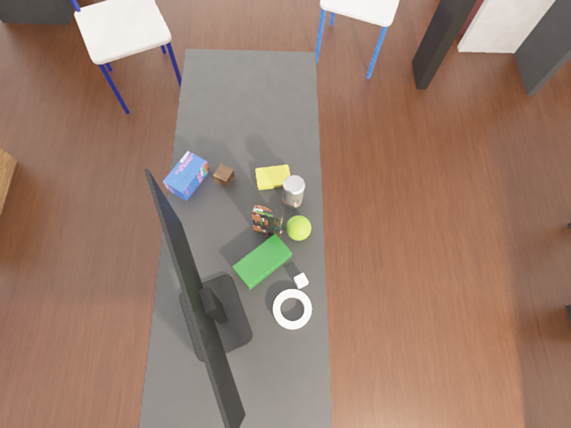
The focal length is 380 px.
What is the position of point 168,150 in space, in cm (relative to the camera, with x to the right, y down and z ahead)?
(-72.2, -39.1, 233.8)

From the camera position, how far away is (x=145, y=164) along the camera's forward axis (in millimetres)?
2297

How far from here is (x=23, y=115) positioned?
239.5 cm

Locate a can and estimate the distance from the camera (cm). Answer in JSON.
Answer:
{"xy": [293, 191], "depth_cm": 116.1}

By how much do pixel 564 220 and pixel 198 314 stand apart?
2394 millimetres

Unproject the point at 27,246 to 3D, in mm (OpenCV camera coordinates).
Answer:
(-1420, 179, 2080)

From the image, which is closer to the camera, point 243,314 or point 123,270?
point 243,314

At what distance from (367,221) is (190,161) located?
1265 mm

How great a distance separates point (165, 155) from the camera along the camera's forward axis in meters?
2.32

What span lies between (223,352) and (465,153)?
209.1cm

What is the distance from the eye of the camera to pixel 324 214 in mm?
2218

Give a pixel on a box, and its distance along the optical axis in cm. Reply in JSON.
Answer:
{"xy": [268, 218], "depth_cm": 109.3}

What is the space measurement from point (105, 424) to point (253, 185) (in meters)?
1.40

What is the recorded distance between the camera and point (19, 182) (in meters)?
2.22

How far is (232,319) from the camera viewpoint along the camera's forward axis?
3.678 feet

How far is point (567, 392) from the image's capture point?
1.91 m

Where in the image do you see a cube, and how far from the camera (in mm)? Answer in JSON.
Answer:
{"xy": [300, 280], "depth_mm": 1150}

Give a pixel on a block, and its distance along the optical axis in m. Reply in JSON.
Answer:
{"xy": [224, 175], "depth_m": 1.253}

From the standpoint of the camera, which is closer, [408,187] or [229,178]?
[229,178]

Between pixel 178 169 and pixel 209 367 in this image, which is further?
pixel 178 169

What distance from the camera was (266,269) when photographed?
1.15m
